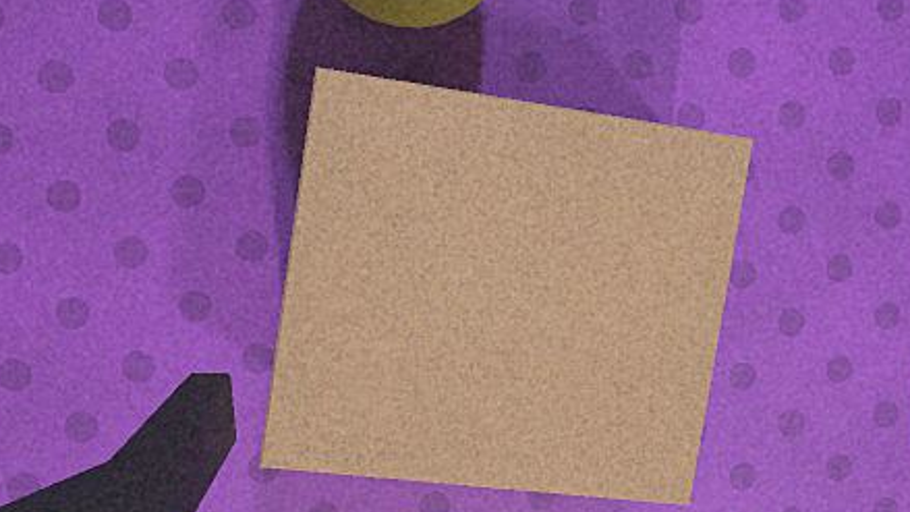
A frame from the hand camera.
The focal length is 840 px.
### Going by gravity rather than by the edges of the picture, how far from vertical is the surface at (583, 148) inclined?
90°

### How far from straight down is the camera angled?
11°

